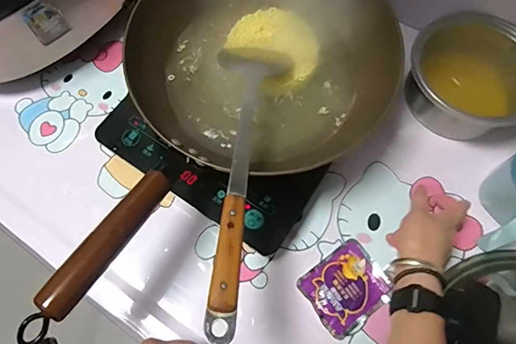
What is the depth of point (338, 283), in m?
0.475
